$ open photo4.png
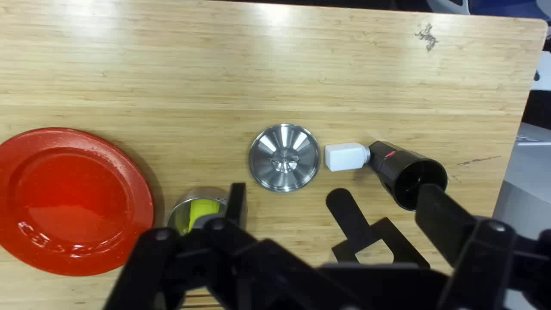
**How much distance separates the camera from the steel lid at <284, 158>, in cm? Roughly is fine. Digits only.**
52

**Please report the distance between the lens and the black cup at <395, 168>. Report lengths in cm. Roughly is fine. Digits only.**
44

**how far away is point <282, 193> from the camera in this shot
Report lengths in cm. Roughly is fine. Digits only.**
55

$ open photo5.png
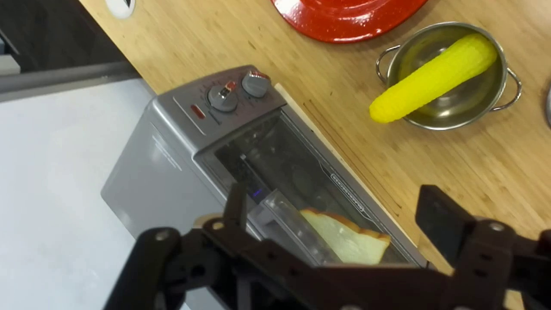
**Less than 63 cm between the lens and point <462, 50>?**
Yep.

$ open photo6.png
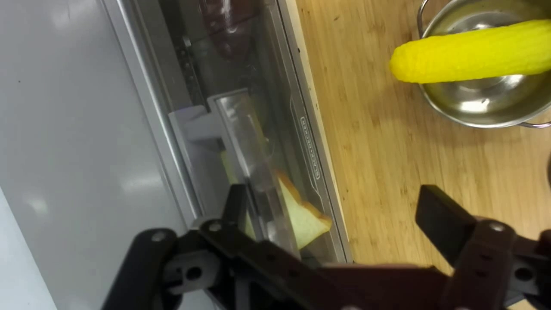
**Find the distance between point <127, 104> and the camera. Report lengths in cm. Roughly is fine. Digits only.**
19

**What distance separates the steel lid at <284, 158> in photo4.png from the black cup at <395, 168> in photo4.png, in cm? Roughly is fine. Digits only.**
17

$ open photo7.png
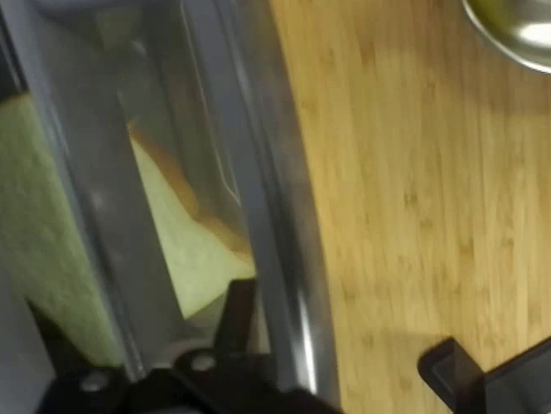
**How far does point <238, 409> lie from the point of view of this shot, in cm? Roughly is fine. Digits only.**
10

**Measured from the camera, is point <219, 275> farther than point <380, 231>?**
Nope.

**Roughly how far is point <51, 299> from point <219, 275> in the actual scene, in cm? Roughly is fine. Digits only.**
10

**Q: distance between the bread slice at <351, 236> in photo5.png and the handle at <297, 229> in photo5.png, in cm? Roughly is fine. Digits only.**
17

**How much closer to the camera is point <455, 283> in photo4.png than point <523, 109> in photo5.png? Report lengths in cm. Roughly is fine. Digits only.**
29

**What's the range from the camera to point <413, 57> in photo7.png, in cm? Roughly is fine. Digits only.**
33

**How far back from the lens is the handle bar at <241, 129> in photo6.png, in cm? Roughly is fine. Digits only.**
15

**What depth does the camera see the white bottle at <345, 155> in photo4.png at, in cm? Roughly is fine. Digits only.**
50

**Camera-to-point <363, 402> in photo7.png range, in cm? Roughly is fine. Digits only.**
43

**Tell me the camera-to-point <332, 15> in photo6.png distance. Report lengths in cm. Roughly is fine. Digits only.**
35

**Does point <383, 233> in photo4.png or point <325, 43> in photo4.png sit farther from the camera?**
point <383, 233> in photo4.png

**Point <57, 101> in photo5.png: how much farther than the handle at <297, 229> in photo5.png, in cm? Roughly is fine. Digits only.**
36

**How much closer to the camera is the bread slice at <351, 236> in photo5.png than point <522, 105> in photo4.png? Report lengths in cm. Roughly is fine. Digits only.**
13

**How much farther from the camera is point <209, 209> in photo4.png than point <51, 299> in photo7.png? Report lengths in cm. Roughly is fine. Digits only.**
16

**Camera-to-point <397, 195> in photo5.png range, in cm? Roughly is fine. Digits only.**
48

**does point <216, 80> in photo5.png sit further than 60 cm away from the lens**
Nope.

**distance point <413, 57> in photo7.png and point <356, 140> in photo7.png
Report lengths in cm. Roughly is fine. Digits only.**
6

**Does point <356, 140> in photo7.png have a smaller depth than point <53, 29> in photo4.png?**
Yep.

